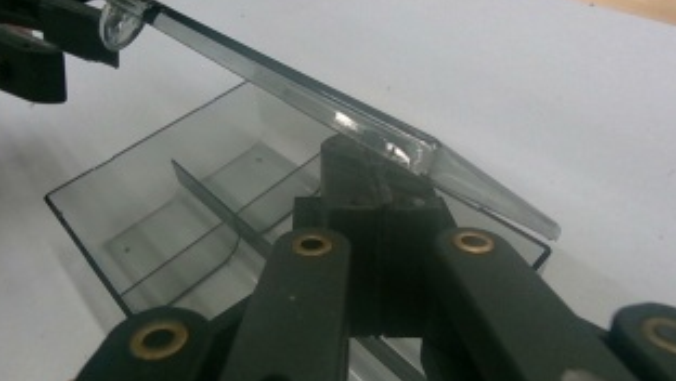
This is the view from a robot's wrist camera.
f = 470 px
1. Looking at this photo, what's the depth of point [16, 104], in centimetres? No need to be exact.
35 cm
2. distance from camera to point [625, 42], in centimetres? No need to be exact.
33 cm
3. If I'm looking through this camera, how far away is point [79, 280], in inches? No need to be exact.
9 in
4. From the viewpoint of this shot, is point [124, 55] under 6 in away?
nope
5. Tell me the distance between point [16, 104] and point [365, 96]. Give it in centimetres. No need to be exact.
27 cm
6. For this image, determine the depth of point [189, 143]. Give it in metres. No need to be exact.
0.26 m
